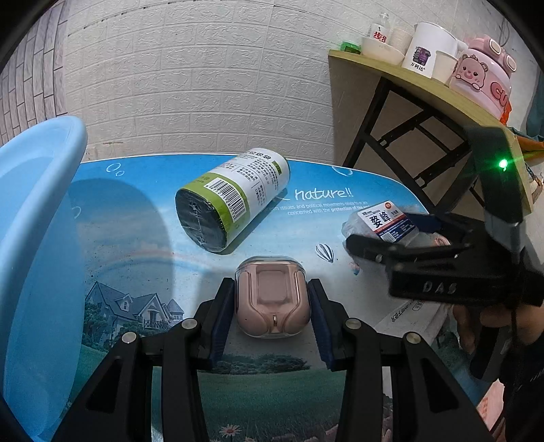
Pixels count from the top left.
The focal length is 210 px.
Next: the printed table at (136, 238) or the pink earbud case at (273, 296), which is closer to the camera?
The pink earbud case is closer.
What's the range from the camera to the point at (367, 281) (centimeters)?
The depth is 15.7 centimeters.
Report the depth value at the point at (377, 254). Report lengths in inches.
Maybe 5.5 inches.
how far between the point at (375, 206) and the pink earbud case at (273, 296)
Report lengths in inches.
Roughly 5.7 inches in a straight line.
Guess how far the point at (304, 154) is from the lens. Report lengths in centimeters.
Close to 76.9 centimeters.
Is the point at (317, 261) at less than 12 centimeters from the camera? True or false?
False.
